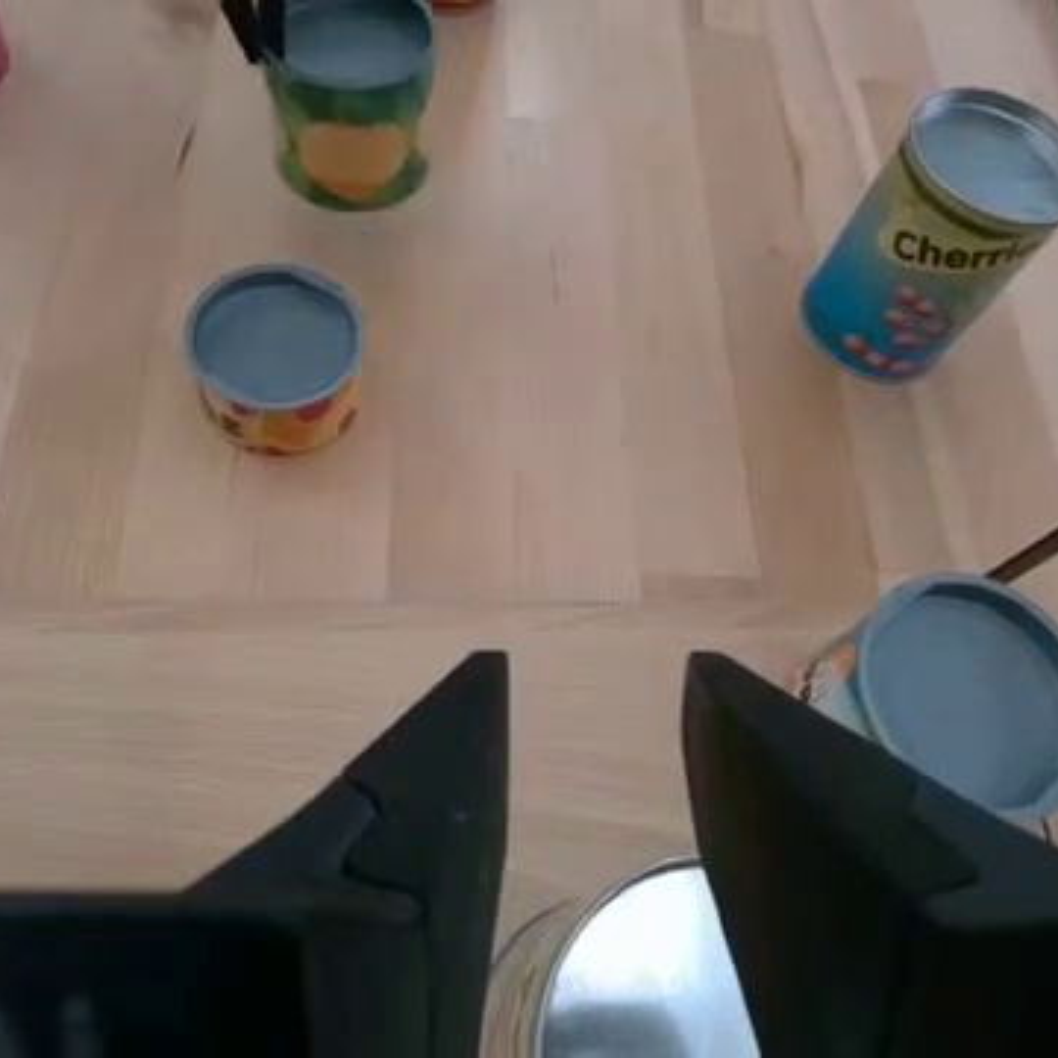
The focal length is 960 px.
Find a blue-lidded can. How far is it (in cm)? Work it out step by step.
Position in the image: (983, 180)
Opposite edges: (878, 178), (999, 290)
Apparent span = √((999 - 878)² + (290 - 178)²) = 165 px
True span ≈ 6.3 cm
Depth = focal length × true span / apparent span = 960 × 6.3 / 165 = 36.7 cm
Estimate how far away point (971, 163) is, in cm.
33.9
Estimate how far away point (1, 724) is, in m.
0.26
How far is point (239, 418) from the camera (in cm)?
34.0
